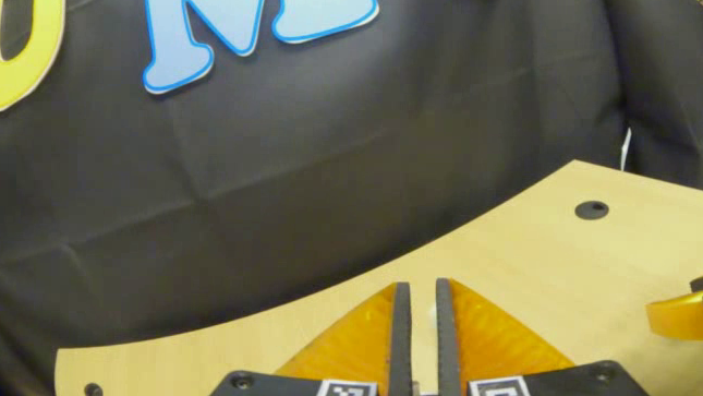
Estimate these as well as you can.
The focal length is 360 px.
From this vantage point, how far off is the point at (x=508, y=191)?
634 millimeters
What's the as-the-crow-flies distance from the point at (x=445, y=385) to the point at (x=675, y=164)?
827 millimeters
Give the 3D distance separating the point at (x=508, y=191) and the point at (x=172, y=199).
601 millimeters
